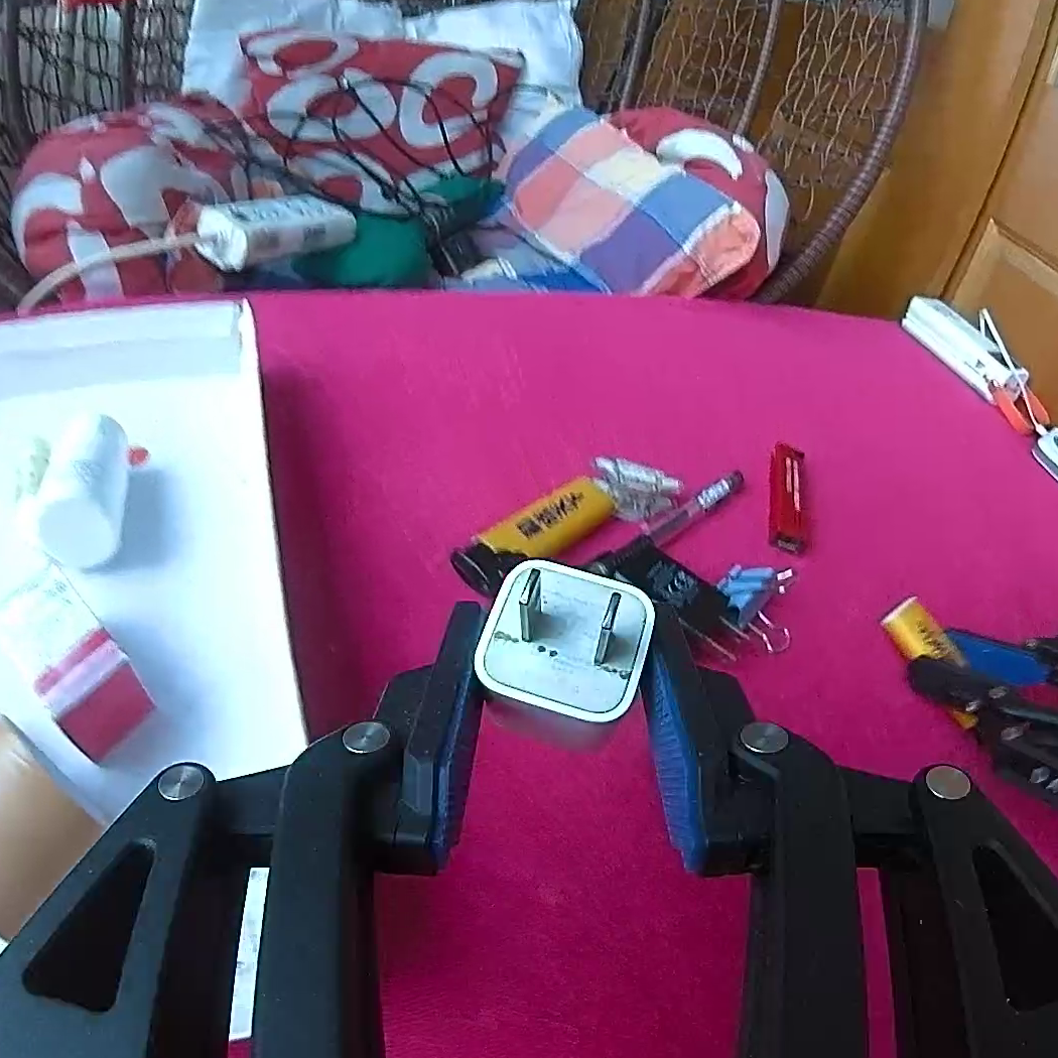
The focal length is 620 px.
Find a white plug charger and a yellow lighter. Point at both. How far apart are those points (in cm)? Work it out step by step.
White plug charger: pixel (565, 658), depth ≈ 9.8 cm
Yellow lighter: pixel (920, 627), depth ≈ 24.1 cm
Gap across the image ≈ 16.7 cm
Depth gap = 24.1 - 9.8 = 14.3 cm
Total distance = √(gap across the image² + depth gap²) = √(16.7² + 14.3²) = 22.0 cm
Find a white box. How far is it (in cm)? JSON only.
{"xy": [256, 438], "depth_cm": 21.5}
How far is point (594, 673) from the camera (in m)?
0.097
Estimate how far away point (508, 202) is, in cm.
64.1
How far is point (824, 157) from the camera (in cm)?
56.8
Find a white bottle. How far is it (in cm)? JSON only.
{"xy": [82, 491], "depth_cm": 17.0}
